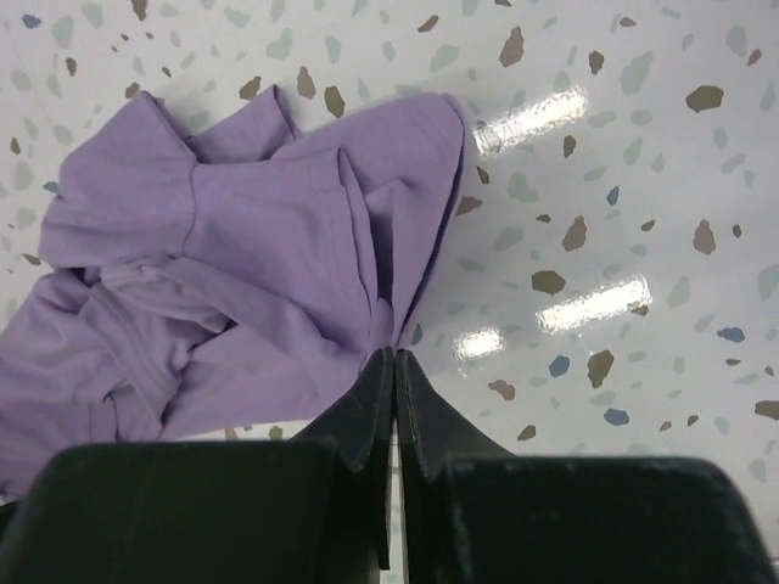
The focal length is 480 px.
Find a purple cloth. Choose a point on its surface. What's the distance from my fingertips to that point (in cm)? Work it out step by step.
Where the fingertips would meet: at (394, 357), depth: about 14.9 cm
Purple cloth: at (236, 262), depth: about 31.3 cm
Forward = object depth - fingertip depth = 31.3 - 14.9 = 16.4 cm
Right of the fingertips: about -10.5 cm
Down from the fingertips: about -4.2 cm
Straight-line distance = sqrt(forward^2 + right^2 + down^2) = sqrt(16.4^2 + (-10.5)^2 + (-4.2)^2) = 19.9 cm
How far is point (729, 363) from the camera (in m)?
0.30
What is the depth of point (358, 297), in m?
0.31
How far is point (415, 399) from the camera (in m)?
0.10
